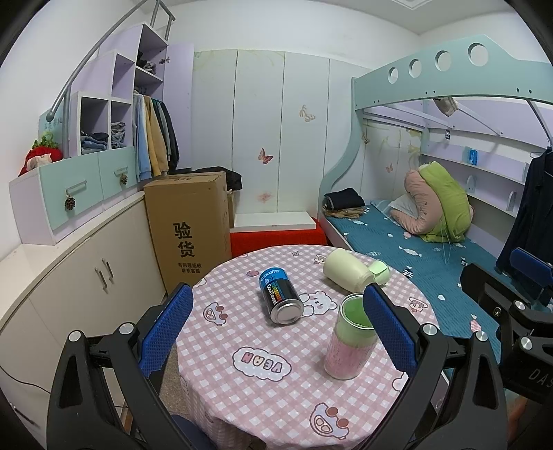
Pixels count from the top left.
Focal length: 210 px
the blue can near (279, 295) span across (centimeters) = 6
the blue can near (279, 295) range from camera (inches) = 14
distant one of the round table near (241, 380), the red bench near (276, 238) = red bench
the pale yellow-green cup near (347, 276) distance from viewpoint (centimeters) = 44
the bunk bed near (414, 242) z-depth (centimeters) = 128
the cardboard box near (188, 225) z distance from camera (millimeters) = 1118
